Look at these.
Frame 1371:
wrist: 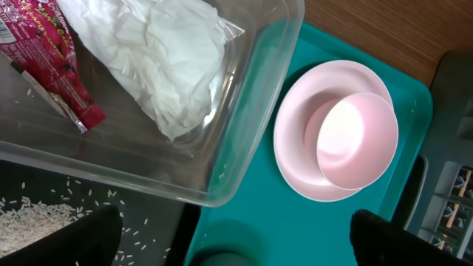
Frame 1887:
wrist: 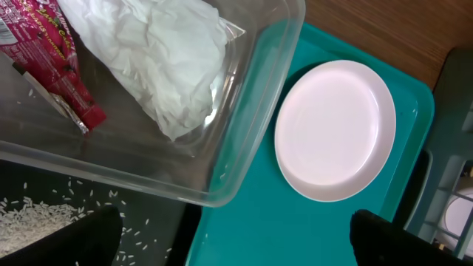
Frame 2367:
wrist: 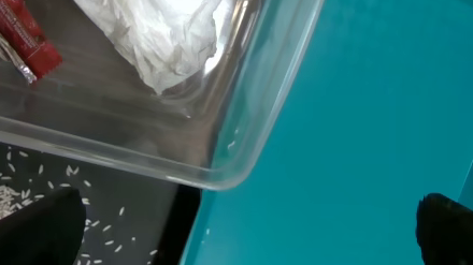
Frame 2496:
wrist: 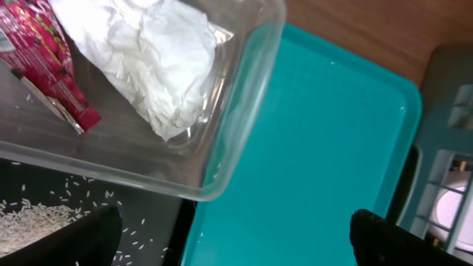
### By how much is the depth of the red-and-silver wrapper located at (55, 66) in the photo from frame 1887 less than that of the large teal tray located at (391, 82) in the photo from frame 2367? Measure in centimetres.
13.4 cm

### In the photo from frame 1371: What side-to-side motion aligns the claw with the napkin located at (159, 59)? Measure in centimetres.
Left: 7.1 cm

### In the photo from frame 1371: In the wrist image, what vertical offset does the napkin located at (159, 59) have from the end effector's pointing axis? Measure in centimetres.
Up: 3.7 cm

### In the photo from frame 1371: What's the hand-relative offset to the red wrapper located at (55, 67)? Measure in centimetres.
Left: 15.3 cm / up: 3.5 cm / forward: 13.4 cm

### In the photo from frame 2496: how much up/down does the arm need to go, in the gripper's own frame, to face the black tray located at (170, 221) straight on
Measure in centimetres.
Down: 15.7 cm

